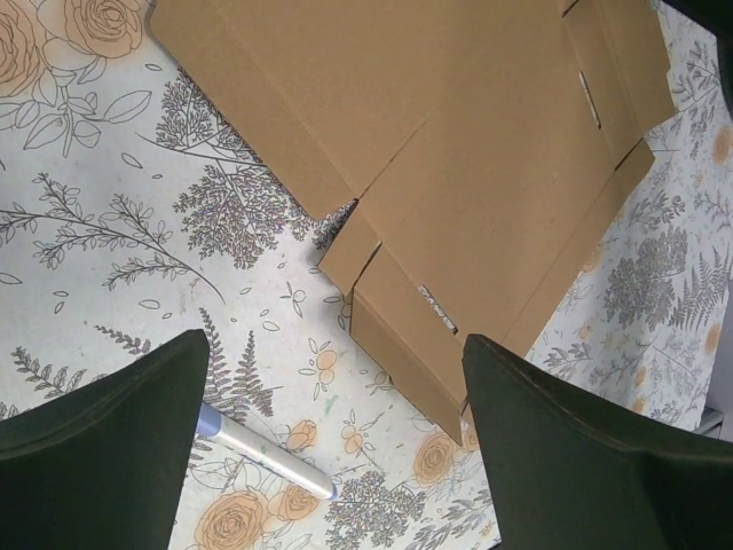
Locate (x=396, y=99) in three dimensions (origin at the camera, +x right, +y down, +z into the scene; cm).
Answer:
(1.6, -9.3, 26.1)

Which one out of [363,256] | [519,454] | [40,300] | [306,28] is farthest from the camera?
[363,256]

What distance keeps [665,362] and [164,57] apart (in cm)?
57.0

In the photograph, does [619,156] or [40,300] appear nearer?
[40,300]

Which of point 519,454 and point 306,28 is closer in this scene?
point 519,454

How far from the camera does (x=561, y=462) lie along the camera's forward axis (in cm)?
8.5

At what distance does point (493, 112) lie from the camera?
12.07 inches

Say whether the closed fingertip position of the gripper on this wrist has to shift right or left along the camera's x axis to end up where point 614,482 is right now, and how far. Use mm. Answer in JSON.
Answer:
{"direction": "right", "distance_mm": 44}

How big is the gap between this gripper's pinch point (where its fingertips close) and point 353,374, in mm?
137

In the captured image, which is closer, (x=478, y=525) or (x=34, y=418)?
(x=34, y=418)

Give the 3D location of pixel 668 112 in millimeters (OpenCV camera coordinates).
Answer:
(237, -127, 396)

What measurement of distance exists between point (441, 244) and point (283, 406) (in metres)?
0.133

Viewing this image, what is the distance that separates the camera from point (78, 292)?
188 millimetres

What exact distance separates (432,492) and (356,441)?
0.091 meters

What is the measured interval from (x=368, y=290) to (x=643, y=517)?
216 millimetres

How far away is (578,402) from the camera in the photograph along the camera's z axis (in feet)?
0.308

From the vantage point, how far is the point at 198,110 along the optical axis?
20.2 cm

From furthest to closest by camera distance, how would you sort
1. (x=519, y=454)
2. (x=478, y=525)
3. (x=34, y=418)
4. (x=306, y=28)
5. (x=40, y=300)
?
(x=478, y=525), (x=306, y=28), (x=40, y=300), (x=519, y=454), (x=34, y=418)

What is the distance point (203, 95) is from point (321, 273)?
101 millimetres

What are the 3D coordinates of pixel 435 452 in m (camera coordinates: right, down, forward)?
(0.047, 0.122, 0.339)

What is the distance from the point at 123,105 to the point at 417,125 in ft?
0.495

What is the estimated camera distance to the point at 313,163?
23.8cm

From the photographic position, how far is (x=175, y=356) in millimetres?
119

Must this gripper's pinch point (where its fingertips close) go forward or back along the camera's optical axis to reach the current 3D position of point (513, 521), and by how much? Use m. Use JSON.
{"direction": "back", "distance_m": 0.040}

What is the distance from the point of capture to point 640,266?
0.465 m

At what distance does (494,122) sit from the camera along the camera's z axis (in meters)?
0.309

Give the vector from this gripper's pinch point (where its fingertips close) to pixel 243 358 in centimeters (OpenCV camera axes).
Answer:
(-5.1, 2.0, 8.8)
